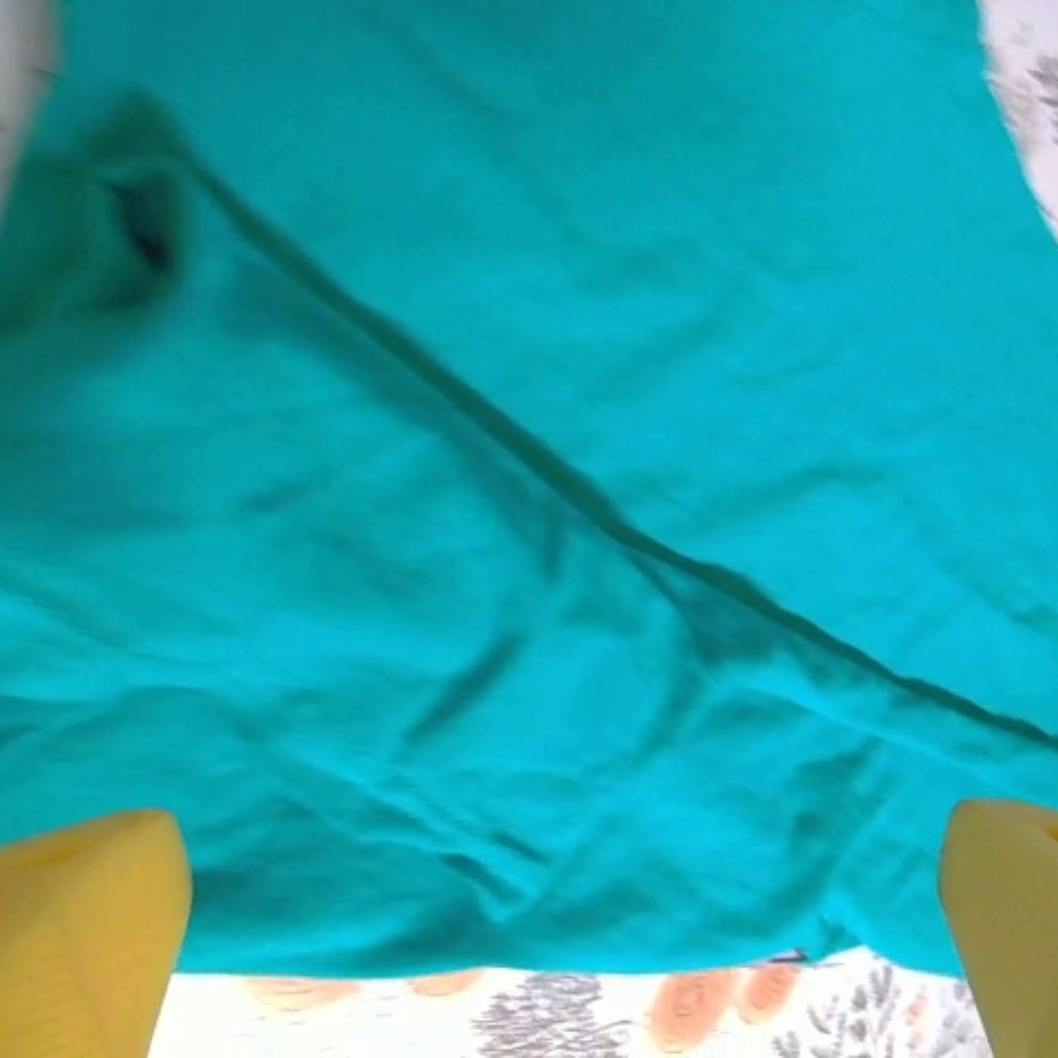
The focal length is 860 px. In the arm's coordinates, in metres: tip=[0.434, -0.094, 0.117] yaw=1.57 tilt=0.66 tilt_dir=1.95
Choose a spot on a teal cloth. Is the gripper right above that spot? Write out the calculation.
Teal cloth: pixel (552, 468)
Where the gripper would land: (307, 645)
Gap right in the image ~ 0.070 m
Gap up in the image ~ 0.023 m
Image right, in the arm's axes = (cos(yaw), sin(yaw)) = (cos(1.57), sin(1.57)) = (0.001, 1.000)
Image up, in the arm's axes = (-sin(yaw), cos(yaw)) = (-1.000, 0.001)
Move = gap right * image right + gap up * image up = 0.070 * (0.001, 1.000) + 0.023 * (-1.000, 0.001) = (-0.023, 0.070) m
Goal = tip + move = (0.434, -0.094) + (-0.023, 0.070) = (0.411, -0.024) m
Distance to move = sqrt((-0.023)**2 + 0.070**2) = 0.074 m
Lined up (within 0.02 m)? 0.074 >= 0.02, so no
